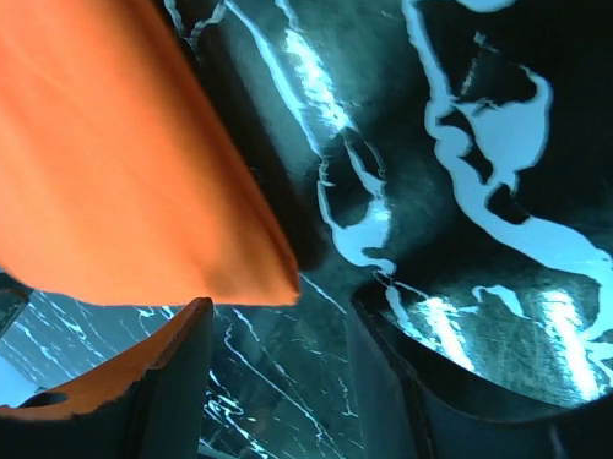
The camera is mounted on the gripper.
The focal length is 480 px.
(1) how much do we shift the wrist sideways to center the fingers on the orange t-shirt @ (49, 108)
Reply in plain English.
Solution: I need to move sideways to line up with the orange t-shirt @ (49, 108), and the move is 0.065 metres left.
(2) Question for the scene: gripper goes 0.02 metres ahead in its facing direction — is the orange t-shirt @ (49, 108) still beyond it?
Solution: Yes
